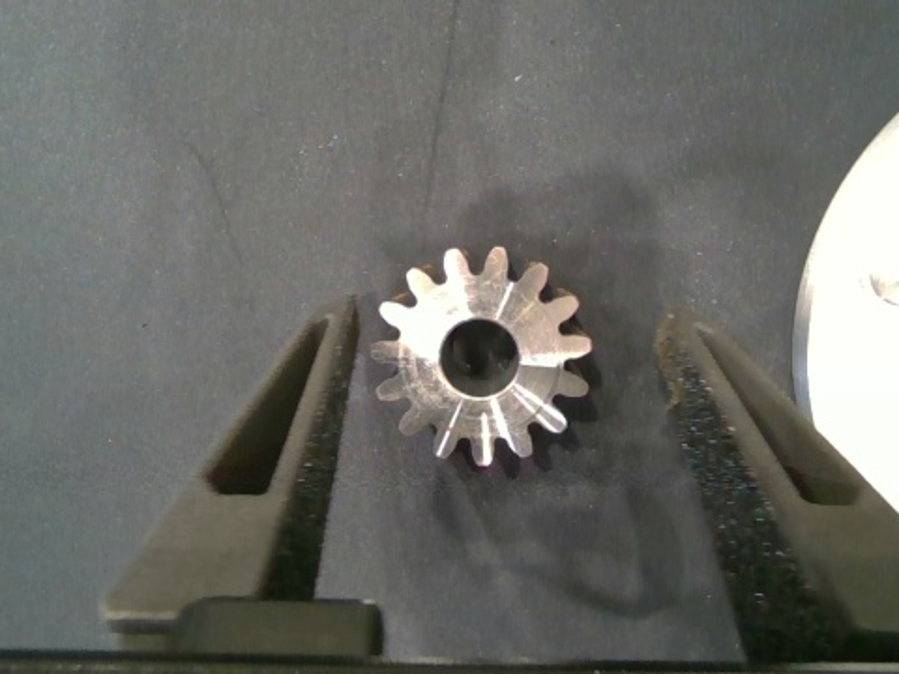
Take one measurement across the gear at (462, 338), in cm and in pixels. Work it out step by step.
Physical span ≈ 4.0 cm
Endpoints: (408, 283), (556, 432)
Apparent span = √((556 − 408)² + (432 − 283)²) = 210 px
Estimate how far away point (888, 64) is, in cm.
12.7
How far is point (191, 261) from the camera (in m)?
0.142
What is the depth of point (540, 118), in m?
0.133
